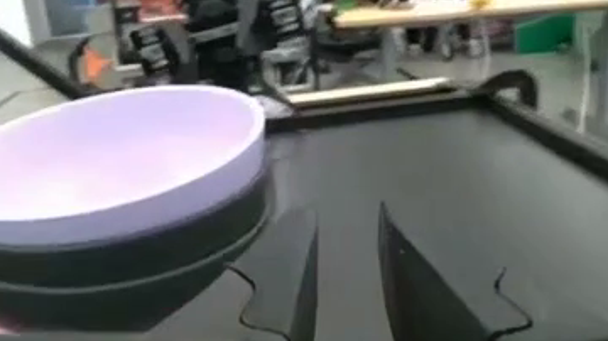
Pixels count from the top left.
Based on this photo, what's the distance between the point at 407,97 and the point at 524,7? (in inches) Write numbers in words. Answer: Eighty-five inches.
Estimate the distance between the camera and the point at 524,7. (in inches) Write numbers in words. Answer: One hundred five inches.
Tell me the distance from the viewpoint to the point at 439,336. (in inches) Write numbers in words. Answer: Three inches.
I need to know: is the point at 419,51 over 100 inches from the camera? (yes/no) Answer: Yes.
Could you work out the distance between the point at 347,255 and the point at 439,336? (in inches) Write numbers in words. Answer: Fifteen inches.
